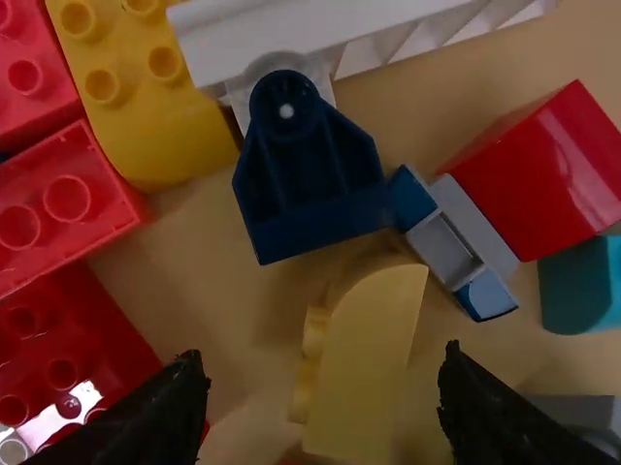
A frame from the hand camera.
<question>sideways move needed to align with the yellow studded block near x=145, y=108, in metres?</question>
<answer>left 0.043 m</answer>
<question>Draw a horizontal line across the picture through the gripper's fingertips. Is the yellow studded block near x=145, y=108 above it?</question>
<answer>yes</answer>
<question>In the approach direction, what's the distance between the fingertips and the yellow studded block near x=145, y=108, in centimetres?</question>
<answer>approx. 2.7 cm</answer>
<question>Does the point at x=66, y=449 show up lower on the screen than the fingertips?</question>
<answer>yes</answer>
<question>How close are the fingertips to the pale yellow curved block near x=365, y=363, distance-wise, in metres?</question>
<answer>approx. 0.015 m</answer>
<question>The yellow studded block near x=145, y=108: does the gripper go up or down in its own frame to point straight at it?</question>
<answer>up</answer>
